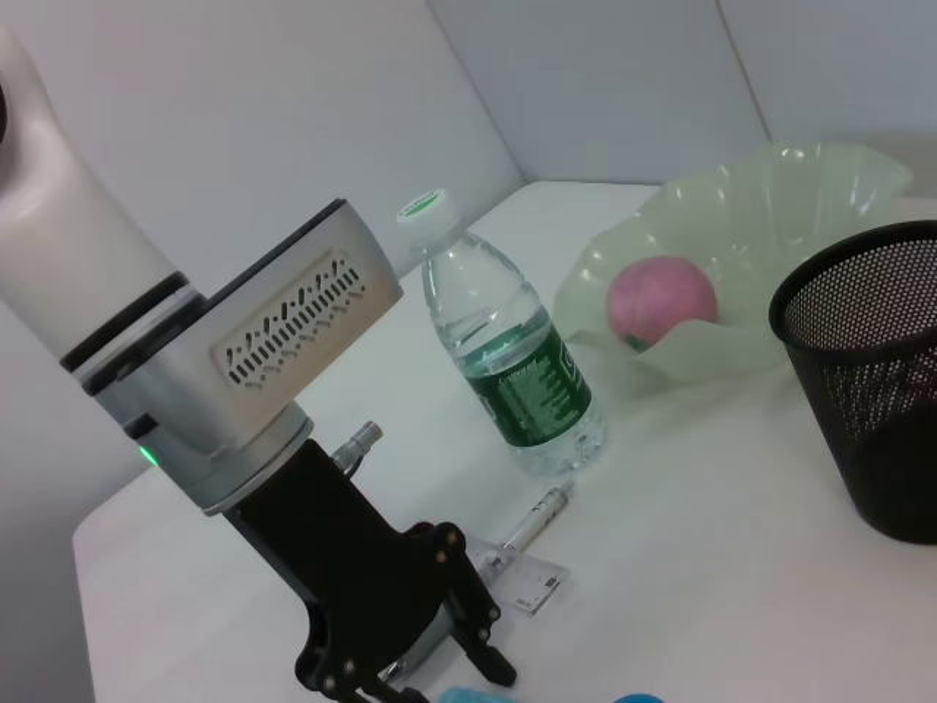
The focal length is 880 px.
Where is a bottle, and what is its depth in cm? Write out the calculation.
Location: (514, 359)
Endpoints: (417, 198), (579, 468)
Apparent size = √((579 − 417)² + (468 − 198)²) = 315 px
Real size ≈ 18.3 cm
Distance from the camera = focal length × real size / apparent size = 880 × 18.3 / 315 = 51.1 cm
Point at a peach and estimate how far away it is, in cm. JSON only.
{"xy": [663, 296], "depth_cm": 53.2}
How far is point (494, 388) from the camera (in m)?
0.496
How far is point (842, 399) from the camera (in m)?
0.333
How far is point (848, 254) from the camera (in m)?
0.367
